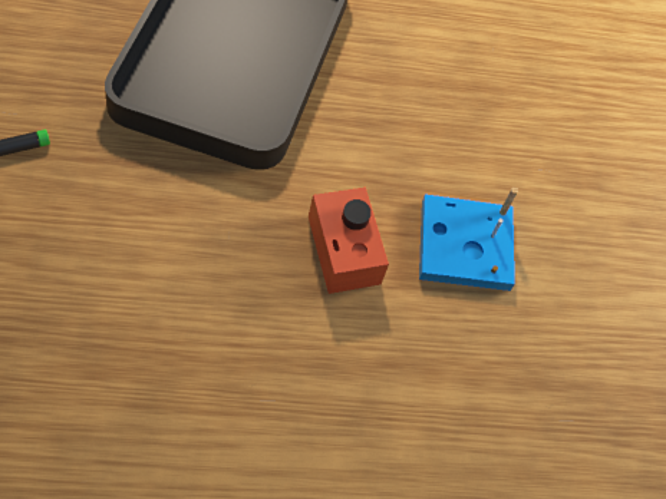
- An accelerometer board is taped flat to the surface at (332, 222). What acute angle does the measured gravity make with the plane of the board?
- approximately 90 deg
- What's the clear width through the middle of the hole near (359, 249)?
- approximately 17mm
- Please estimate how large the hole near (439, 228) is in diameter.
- approximately 16mm
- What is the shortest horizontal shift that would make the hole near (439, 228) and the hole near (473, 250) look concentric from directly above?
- approximately 43mm
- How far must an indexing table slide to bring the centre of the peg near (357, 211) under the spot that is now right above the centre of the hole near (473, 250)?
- approximately 134mm
